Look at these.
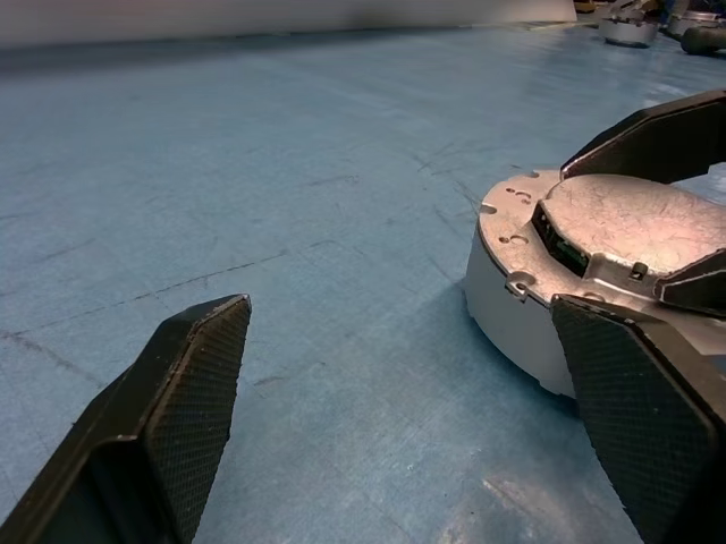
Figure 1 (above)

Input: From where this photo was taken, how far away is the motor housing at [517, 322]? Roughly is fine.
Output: Approximately 5 inches.
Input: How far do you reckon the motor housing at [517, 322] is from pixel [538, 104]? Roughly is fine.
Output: Approximately 14 inches.
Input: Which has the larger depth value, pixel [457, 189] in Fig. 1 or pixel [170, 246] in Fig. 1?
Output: Pixel [457, 189] in Fig. 1.
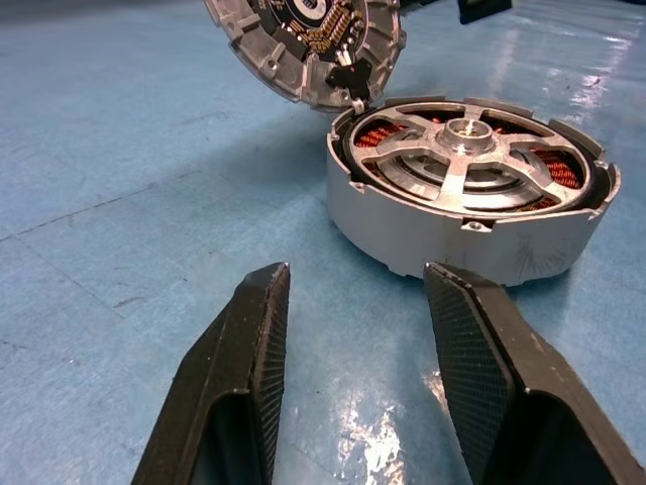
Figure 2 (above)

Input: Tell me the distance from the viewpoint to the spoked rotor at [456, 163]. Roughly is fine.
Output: Approximately 5 inches.
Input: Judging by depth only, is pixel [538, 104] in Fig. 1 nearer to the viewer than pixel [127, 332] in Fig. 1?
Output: No.
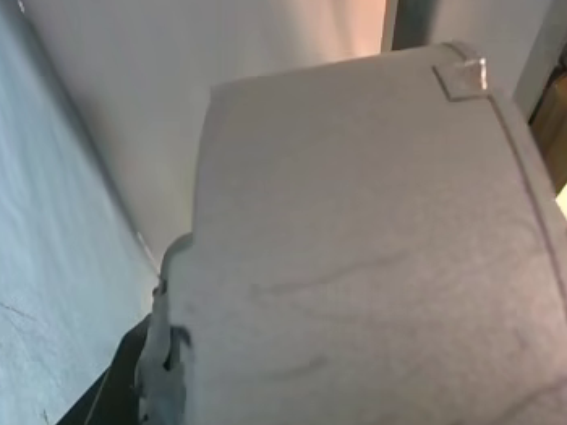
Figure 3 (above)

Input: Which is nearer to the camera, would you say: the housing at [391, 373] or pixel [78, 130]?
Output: The housing at [391, 373].
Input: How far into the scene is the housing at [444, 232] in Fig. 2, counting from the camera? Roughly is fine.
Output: Approximately 4 inches.
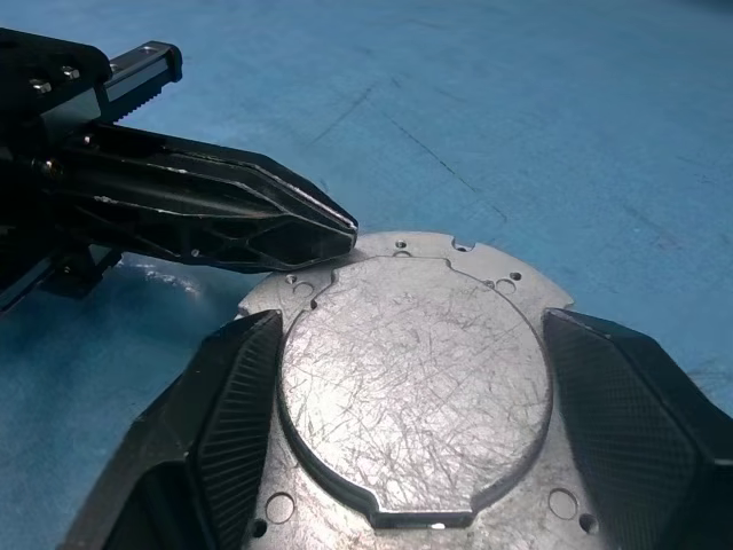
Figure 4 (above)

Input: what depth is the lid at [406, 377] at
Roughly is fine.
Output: Approximately 4 inches.
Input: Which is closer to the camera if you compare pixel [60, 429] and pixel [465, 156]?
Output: Pixel [60, 429].
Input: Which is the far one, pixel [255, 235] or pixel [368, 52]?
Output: Pixel [368, 52].
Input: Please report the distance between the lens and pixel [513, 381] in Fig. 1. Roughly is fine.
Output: Approximately 5 inches.
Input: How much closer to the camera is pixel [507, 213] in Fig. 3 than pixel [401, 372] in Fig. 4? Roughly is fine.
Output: 1 inch.
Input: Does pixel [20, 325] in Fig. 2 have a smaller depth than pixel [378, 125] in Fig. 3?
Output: No.
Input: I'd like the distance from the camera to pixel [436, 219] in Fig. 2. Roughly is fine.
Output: Approximately 4 inches.
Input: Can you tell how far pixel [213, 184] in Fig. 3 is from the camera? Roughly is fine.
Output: Approximately 3 inches.
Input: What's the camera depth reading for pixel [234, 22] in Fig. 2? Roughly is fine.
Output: Approximately 5 inches.
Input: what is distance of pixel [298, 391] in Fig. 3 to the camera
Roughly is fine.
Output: Approximately 2 inches.
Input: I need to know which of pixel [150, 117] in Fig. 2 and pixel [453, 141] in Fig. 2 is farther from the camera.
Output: Pixel [150, 117] in Fig. 2.
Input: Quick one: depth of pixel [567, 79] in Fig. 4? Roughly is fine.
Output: Approximately 10 inches.
